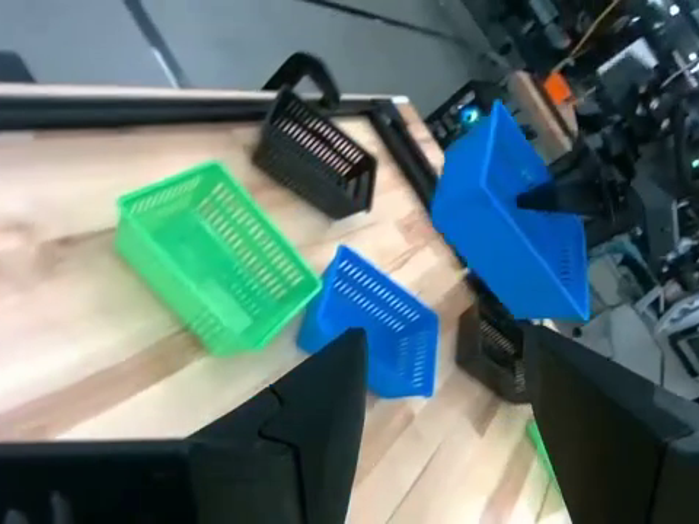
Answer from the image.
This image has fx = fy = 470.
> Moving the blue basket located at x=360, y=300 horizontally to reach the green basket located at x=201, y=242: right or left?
left
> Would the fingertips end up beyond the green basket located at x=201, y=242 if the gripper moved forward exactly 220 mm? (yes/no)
no
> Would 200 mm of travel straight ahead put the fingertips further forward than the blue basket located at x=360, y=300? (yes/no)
no
